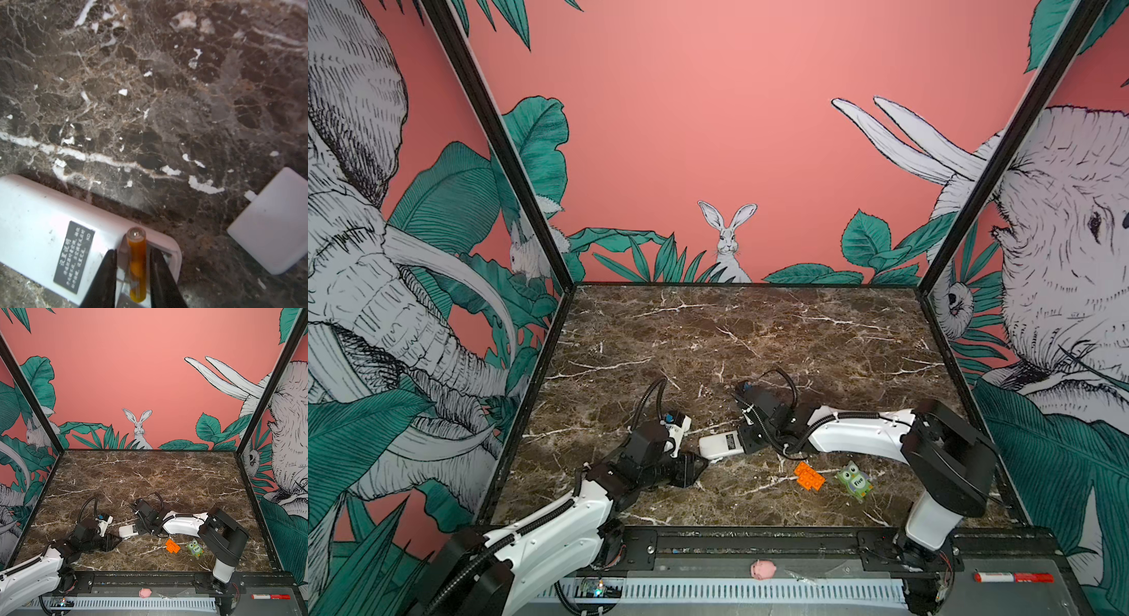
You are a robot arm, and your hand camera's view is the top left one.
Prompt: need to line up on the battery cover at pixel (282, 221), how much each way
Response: Go 3.3in to the right and 0.7in up.

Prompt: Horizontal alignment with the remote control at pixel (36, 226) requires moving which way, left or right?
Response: Left, as far as I can tell.

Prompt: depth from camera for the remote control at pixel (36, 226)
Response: 4.4in.

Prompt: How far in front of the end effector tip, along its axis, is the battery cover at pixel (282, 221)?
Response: 0.3in.

